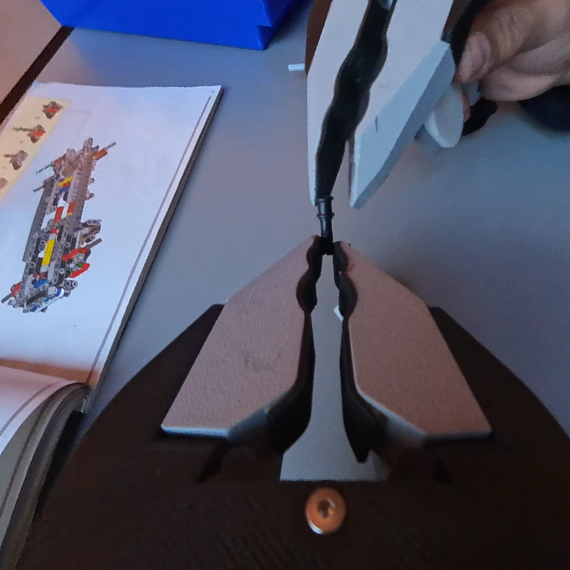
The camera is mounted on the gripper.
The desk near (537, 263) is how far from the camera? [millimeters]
181 mm.
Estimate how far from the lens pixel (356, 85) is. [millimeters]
146 mm.
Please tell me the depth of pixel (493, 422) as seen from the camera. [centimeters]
6.2 cm.
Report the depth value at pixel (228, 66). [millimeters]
322 mm.
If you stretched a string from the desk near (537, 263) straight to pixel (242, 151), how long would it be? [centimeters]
22.4 cm.
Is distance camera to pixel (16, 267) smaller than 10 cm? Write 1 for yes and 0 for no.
0
